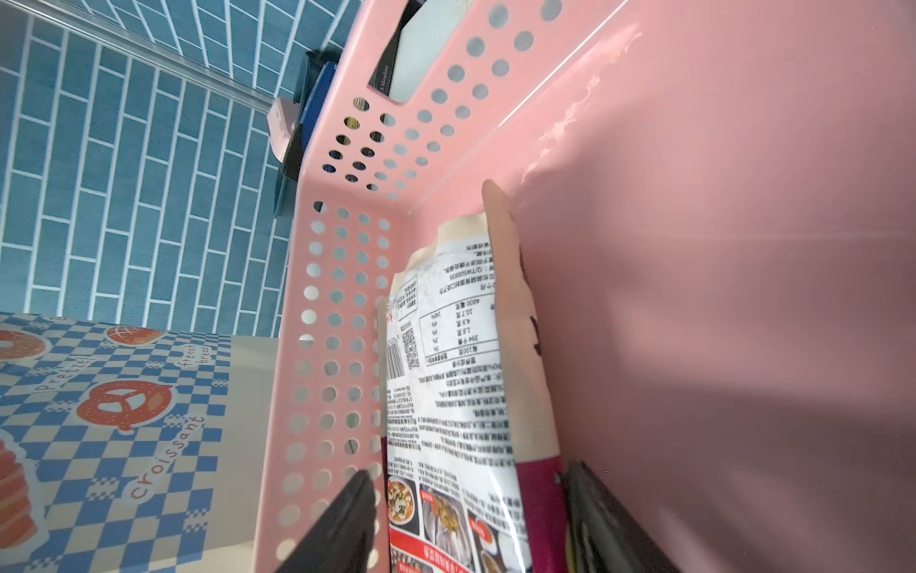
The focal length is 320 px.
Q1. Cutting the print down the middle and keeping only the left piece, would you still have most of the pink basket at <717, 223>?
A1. no

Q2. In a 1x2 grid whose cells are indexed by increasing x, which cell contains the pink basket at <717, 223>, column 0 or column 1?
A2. column 1

